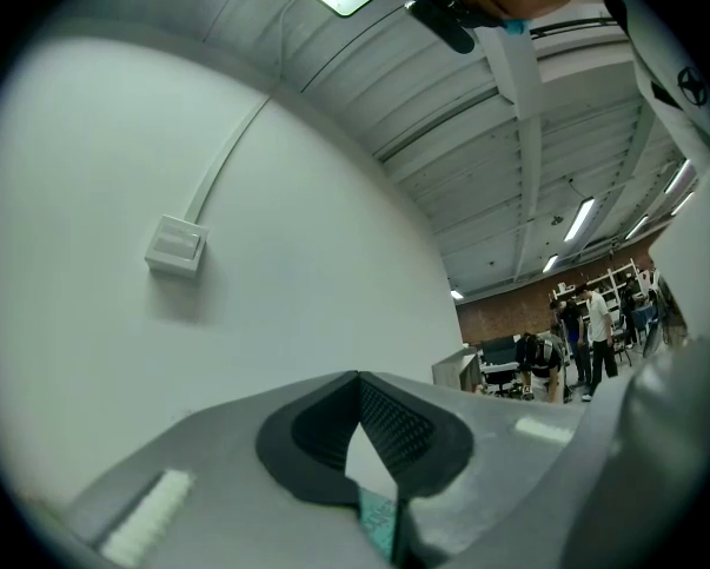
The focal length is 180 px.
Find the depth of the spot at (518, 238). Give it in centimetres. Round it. 255 cm
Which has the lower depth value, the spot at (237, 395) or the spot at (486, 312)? the spot at (237, 395)
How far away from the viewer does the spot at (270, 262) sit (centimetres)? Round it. 37 cm
